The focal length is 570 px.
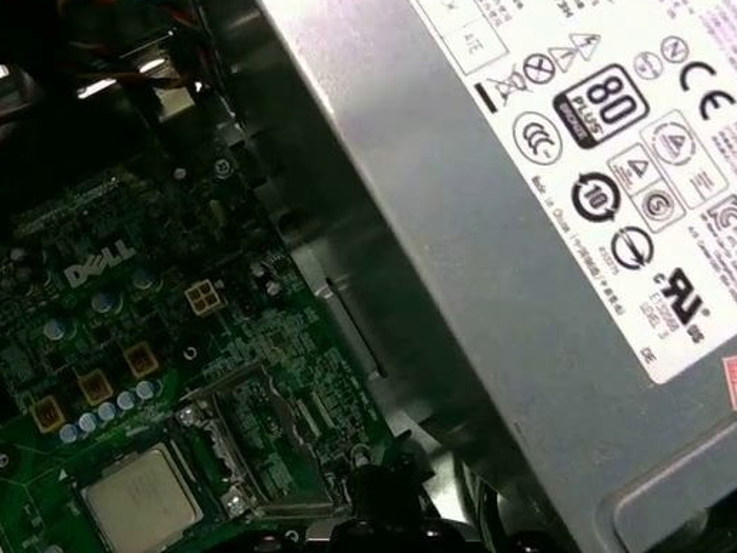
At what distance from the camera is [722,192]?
79 millimetres

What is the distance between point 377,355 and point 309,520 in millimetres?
64

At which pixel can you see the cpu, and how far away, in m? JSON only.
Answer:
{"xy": [147, 500], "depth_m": 0.195}

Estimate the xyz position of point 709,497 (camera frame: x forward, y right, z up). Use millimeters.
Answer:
(73, 43, -28)

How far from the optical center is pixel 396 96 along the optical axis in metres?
0.077

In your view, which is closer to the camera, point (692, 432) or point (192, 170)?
point (692, 432)

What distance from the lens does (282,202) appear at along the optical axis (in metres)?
0.224

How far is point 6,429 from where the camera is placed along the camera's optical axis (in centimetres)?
19.8

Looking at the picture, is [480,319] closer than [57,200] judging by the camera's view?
Yes

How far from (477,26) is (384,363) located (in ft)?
0.487

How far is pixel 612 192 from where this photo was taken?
0.077 m

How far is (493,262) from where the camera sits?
75mm

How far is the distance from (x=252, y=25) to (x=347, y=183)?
31 millimetres

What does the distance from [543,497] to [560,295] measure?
27mm

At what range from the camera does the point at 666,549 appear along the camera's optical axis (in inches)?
8.91

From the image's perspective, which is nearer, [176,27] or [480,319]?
[480,319]

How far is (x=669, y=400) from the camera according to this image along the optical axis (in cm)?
7.4

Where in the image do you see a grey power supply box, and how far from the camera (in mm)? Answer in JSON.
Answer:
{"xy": [507, 242], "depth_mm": 75}

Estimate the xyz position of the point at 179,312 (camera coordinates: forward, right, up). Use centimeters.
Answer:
(20.8, -7.0, -1.3)
